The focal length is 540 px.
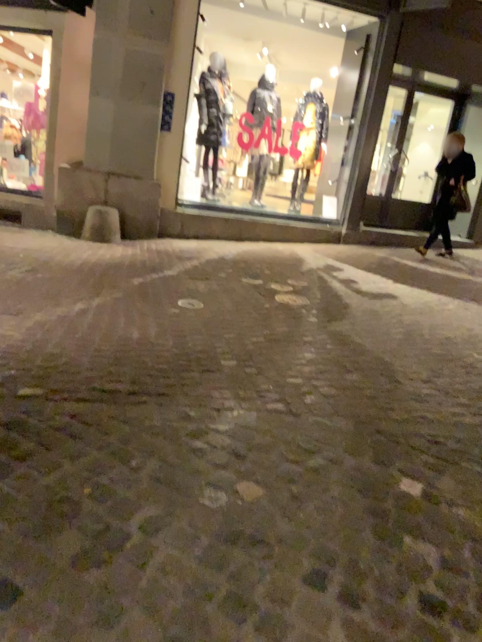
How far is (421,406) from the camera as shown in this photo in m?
2.67

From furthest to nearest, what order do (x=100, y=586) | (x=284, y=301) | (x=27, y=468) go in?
(x=284, y=301) → (x=27, y=468) → (x=100, y=586)

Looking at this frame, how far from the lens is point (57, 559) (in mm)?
1482

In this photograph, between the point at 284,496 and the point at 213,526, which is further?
the point at 284,496

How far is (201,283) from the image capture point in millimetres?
4836

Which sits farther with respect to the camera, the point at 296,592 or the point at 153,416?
the point at 153,416

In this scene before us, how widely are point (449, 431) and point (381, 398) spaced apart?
14.8 inches

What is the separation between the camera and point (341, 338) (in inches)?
144

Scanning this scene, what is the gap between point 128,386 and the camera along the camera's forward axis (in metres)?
2.52

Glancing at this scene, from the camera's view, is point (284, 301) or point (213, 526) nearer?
point (213, 526)

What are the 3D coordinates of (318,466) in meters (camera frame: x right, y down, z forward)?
(0.30, 0.58, 2.03)

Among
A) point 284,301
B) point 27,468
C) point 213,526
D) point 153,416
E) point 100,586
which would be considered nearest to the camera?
point 100,586

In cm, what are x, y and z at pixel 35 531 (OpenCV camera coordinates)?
(-60, 64, 157)

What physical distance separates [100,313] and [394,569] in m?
2.62

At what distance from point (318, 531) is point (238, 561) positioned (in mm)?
297

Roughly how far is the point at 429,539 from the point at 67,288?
3324 millimetres

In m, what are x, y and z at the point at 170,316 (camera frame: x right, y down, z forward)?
(-0.49, 0.01, 3.76)

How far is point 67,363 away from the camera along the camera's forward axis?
2.72m

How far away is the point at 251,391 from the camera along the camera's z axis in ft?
8.65

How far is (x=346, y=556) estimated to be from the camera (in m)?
1.61

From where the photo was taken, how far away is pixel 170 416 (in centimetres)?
228

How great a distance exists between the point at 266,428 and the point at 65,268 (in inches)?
129

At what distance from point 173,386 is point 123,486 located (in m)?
0.83
